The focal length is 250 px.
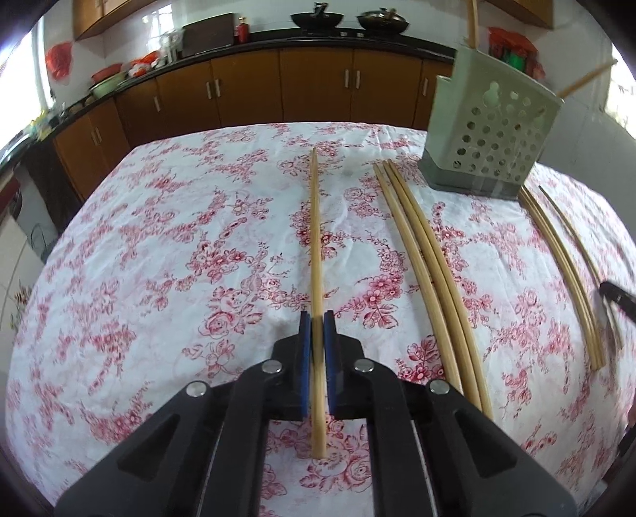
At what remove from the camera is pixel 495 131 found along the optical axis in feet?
0.500

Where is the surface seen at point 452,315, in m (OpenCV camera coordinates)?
(0.080, 0.033, 0.126)

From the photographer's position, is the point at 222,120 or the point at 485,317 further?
the point at 222,120

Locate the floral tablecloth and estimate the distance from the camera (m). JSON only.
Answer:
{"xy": [159, 239], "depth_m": 0.169}

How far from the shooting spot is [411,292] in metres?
0.141

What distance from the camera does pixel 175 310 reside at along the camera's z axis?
0.432 feet

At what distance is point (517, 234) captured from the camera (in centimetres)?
17.6

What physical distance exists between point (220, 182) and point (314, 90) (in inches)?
46.75

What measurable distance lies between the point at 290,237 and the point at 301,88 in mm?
1257

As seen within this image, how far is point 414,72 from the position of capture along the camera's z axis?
93.9 cm

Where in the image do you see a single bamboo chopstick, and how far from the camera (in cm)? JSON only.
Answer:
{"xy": [316, 239], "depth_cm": 16.4}

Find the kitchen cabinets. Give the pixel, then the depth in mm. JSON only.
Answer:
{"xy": [247, 92], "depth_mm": 1058}

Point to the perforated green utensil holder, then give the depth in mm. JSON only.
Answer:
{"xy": [493, 131], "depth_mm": 153}

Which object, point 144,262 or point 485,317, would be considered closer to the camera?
point 485,317

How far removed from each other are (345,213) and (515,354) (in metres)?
0.162

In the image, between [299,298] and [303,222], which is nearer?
[299,298]

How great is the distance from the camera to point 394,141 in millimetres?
275

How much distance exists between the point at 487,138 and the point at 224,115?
140.6 cm

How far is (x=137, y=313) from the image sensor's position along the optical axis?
128mm

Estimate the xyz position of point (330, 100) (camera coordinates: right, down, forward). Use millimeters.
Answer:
(77, -856, 1118)

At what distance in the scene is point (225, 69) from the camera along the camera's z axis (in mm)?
940
